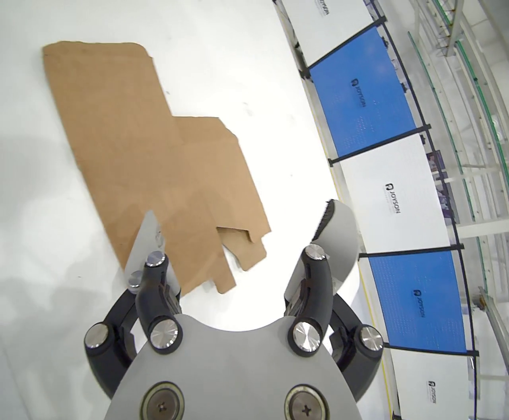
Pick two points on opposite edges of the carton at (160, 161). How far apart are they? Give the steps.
Real span ≈ 23.8 cm
Endpoints: (115, 43), (207, 280)
Span in the image = √((207 − 115)² + (280 − 43)²) = 254 px
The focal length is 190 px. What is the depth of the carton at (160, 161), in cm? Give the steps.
Depth = focal length × real span / span in the image = 190 × 23.8 / 254 = 17.8 cm
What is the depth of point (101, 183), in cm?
13.8
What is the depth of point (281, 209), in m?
0.293
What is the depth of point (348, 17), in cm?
220.8
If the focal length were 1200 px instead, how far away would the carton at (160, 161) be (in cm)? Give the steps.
Depth = focal length × real span / span in the image = 1200 × 23.8 / 254 = 112.4 cm
